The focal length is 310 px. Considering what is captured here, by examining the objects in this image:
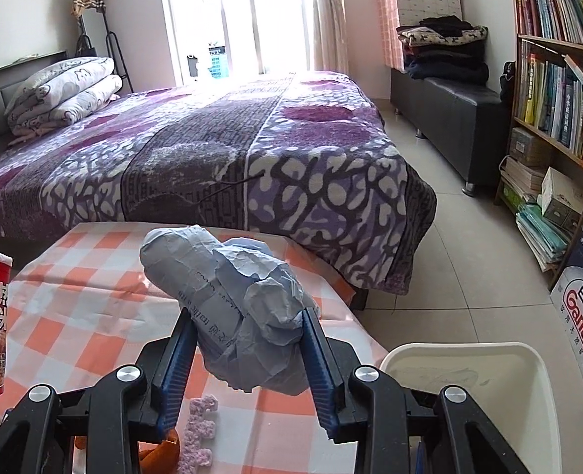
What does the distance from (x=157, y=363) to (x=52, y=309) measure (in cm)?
40.2

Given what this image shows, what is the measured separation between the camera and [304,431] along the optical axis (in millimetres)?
231

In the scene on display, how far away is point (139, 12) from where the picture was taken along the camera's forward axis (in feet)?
6.02

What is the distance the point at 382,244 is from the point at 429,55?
1429 millimetres

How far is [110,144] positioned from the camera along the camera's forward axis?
0.69 metres

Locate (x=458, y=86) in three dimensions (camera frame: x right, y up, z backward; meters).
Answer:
(0.783, 0.671, -1.114)

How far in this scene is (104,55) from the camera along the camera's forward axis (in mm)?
1955

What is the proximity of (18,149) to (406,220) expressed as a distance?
171.7 centimetres

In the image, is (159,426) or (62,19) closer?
(159,426)

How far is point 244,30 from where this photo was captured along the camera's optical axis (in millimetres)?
2050

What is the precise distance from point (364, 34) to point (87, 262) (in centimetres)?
235.8

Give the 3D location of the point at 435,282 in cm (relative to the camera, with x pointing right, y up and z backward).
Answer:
(37.6, -11.5, -72.6)

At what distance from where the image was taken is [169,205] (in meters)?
0.52

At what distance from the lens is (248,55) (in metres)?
2.18

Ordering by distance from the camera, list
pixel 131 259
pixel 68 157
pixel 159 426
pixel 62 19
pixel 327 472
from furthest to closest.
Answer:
pixel 62 19
pixel 68 157
pixel 131 259
pixel 327 472
pixel 159 426

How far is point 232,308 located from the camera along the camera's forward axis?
0.11 meters

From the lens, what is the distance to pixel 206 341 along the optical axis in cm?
10.7

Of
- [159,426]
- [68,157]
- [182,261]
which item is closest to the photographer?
[159,426]

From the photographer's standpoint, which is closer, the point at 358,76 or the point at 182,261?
the point at 182,261

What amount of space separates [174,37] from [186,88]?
1.07 m

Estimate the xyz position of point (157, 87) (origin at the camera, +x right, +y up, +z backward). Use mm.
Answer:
(-1134, 1327, -2260)

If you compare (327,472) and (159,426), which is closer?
(159,426)

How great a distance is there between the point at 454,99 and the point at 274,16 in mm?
1717
